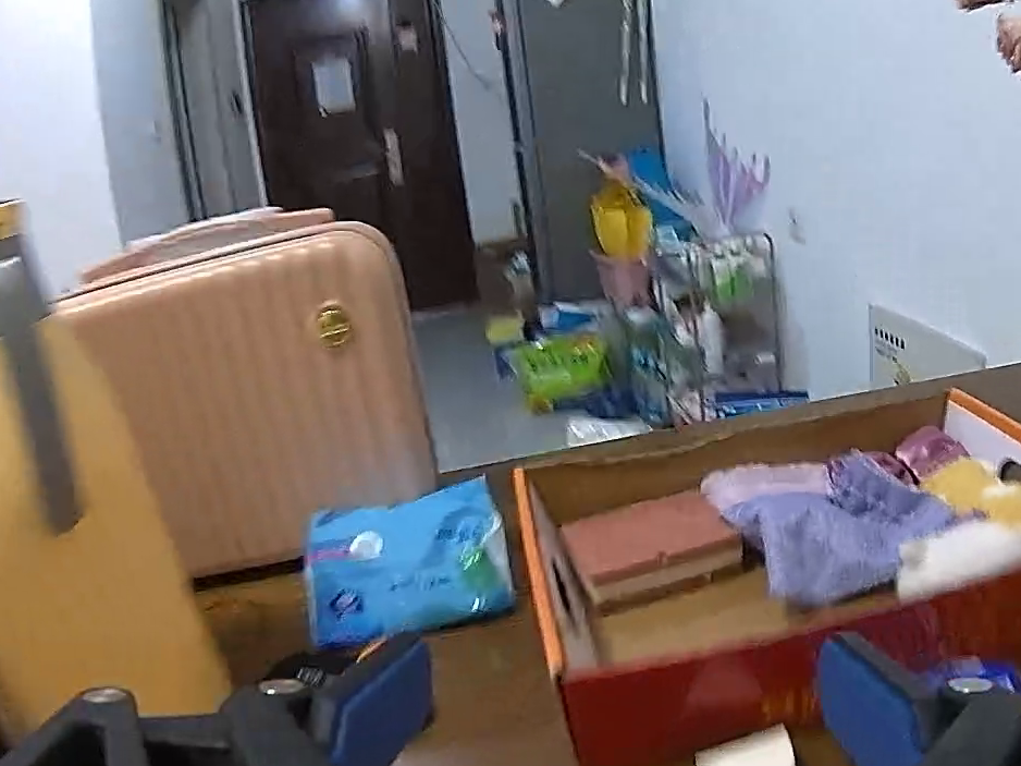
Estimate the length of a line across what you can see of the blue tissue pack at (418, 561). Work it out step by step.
True size ≈ 12.7 cm
Opposite edges: (306, 586), (505, 542)
Size in the image = √((505 - 306)² + (586 - 542)²) = 204 px
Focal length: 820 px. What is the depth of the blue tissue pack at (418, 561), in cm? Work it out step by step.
Distance = focal length · true size / size in the image = 820 · 12.7 / 204 = 51.0 cm
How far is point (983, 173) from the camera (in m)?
1.211
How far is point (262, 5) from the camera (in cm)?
382.3
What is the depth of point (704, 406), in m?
2.281
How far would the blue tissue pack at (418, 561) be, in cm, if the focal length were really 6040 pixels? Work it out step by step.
Distance = focal length · true size / size in the image = 6040 · 12.7 / 204 = 376.0 cm
